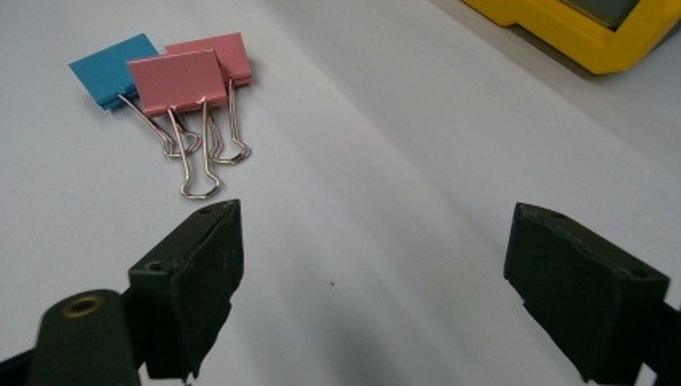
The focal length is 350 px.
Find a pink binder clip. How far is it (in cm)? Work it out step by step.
Location: (179, 79)
Edge pixels: (170, 55), (214, 192)
Size in pixels = √((214 − 170)² + (192 − 55)²) = 144 px
Real size ≈ 7.1 cm
Depth = focal length × real size / size in pixels = 350 × 7.1 / 144 = 17.3 cm
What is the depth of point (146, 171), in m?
0.172
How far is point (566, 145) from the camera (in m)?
0.182
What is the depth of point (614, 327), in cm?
6.5
